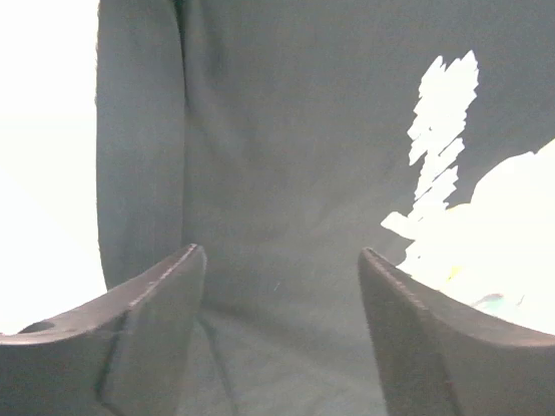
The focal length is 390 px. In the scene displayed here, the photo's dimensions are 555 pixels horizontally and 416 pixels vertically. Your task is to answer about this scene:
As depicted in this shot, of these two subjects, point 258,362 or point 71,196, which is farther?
point 258,362

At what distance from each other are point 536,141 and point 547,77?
0.04 metres

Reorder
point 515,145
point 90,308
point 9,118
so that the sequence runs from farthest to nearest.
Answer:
point 515,145 → point 9,118 → point 90,308

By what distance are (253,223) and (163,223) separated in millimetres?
50

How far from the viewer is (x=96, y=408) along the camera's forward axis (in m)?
0.07

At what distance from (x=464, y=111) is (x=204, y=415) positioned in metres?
0.25

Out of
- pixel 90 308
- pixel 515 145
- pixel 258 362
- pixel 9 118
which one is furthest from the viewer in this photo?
pixel 258 362

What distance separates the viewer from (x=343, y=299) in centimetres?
24.3

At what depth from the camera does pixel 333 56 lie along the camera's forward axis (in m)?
0.20

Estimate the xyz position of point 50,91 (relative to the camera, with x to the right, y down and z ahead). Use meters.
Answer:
(-0.112, -0.058, 0.194)

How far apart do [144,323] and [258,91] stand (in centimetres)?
14.2

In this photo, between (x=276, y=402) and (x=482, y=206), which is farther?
(x=276, y=402)

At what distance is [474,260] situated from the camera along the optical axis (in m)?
0.24

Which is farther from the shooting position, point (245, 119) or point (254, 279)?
point (254, 279)

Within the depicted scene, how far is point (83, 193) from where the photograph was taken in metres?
0.21

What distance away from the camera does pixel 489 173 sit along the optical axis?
227 millimetres

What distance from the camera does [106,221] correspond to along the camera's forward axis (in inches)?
8.50

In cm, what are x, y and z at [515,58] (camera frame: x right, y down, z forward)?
(12.8, -8.1, 20.8)

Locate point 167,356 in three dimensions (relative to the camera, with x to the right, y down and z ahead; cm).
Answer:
(-3.0, 4.1, 10.9)

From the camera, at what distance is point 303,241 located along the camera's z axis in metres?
0.23

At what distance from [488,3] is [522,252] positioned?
14.8 cm

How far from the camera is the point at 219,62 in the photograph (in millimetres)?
197

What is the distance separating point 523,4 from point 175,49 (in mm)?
180
